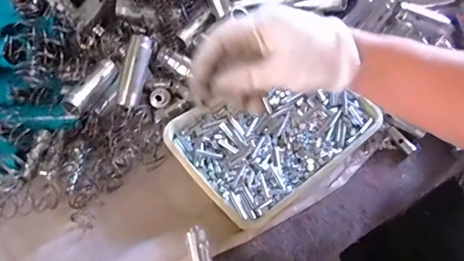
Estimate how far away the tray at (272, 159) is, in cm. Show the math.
Edge pixels: (224, 212), (365, 98)
Actual span ≈ 19.3 cm
Span in the image = √((365 − 224)² + (212 − 98)²) = 181 px
Focal length ≈ 380 px
Distance from the camera = focal length × actual span / span in the image = 380 × 19.3 / 181 = 40.5 cm
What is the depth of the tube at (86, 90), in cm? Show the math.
Edge pixels: (67, 112), (115, 64)
Actual span ≈ 6.7 cm
Span in the image = √((115 − 67)² + (112 − 64)²) = 68 px
Distance from the camera = focal length × actual span / span in the image = 380 × 6.7 / 68 = 37.4 cm
